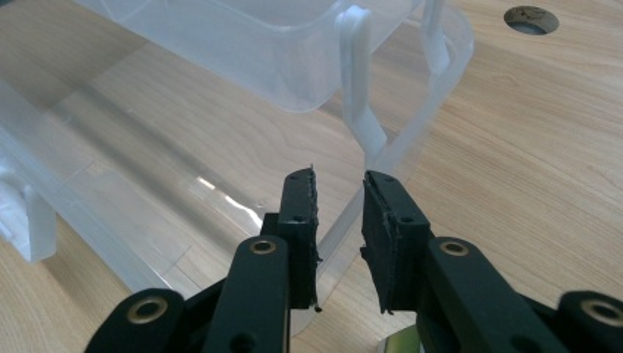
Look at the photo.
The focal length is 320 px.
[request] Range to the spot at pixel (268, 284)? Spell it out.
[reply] Two inches
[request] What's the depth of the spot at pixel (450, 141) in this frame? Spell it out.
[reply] Ten inches
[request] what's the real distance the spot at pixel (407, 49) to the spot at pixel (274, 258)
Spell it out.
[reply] Twelve inches
